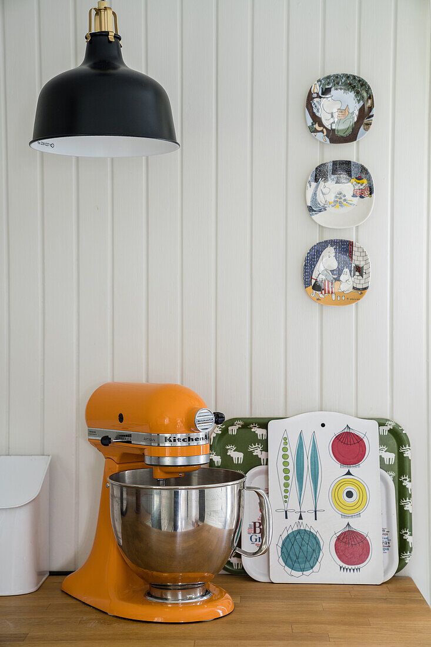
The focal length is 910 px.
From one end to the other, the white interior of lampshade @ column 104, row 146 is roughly 23 cm.
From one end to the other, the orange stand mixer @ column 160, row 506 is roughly 35 cm.
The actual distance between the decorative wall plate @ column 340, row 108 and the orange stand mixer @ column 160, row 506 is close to 74 cm.
